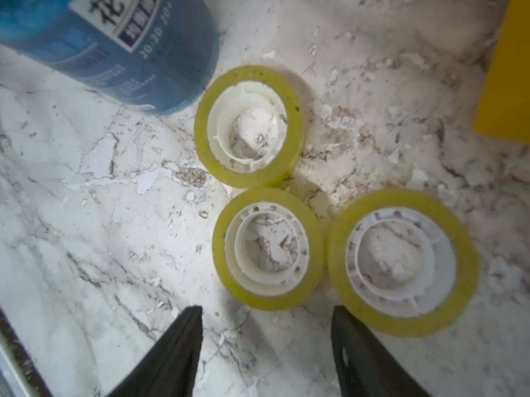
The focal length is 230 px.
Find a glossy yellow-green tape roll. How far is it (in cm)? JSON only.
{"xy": [249, 89], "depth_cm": 9.9}
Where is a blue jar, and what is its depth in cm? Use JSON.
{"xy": [133, 43], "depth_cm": 7.7}
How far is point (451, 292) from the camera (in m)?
0.08
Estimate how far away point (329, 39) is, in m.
0.10
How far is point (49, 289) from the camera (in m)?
0.14
